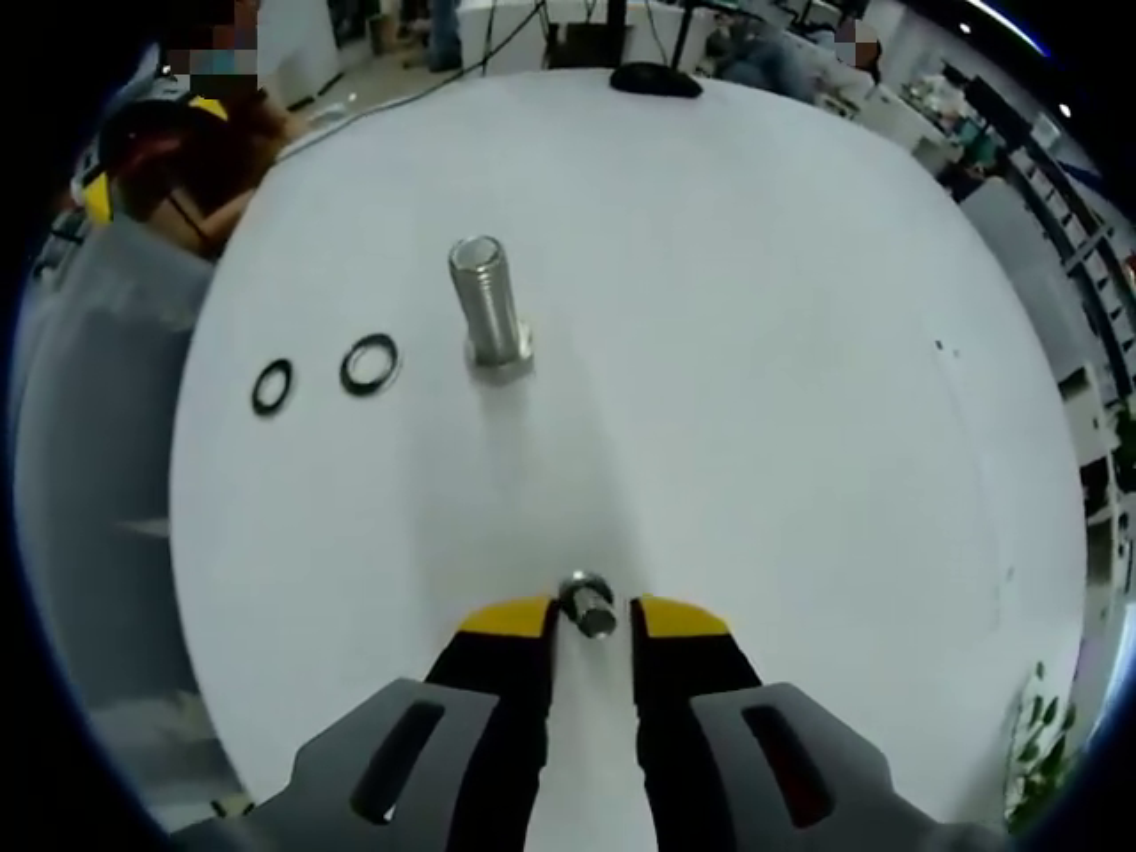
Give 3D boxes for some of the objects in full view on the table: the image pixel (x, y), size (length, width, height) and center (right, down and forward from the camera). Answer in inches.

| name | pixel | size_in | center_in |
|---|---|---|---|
| large silver bolt | [499, 350] | [1.1, 0.8, 2.6] | [-1.2, -1.6, 5.5] |

